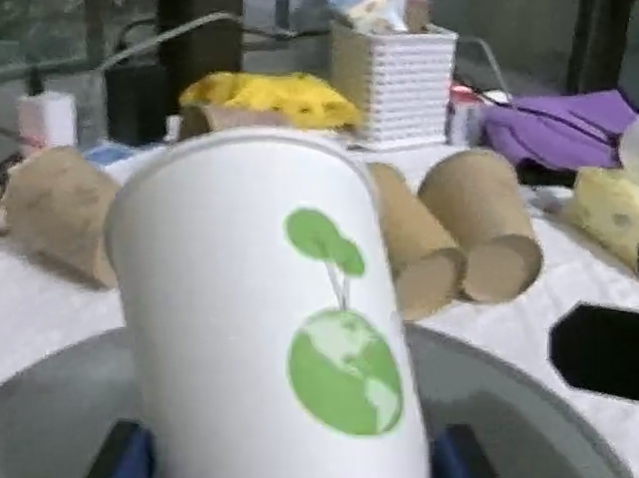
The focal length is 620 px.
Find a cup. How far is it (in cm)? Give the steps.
Location: (244, 246)
Opposite edges: (137, 376), (399, 318)
Size in the image = sqrt((399 - 137)^2 + (376 - 318)^2) = 268 px
Actual size ≈ 5.4 cm
Depth = focal length * actual size / size in the image = 620 * 5.4 / 268 = 12.5 cm
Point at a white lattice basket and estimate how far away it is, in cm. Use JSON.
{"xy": [394, 78], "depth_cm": 54.9}
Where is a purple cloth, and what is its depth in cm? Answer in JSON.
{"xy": [562, 132], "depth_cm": 56.0}
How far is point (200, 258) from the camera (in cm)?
11.9
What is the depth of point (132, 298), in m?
0.128
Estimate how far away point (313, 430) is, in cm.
10.2
